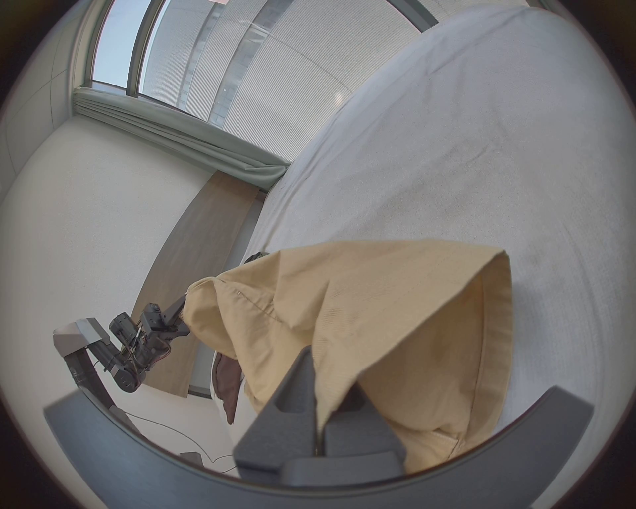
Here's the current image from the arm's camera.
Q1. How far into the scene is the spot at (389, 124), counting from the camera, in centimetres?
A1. About 27.1 centimetres

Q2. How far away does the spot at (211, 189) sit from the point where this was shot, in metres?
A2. About 1.095 metres

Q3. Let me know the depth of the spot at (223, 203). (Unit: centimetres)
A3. About 111.2 centimetres

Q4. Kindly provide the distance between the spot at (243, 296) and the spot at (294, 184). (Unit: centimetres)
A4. About 58.9 centimetres

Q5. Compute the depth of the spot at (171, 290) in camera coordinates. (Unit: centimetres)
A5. About 73.4 centimetres

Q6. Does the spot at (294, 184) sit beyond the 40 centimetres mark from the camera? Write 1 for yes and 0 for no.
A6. 1

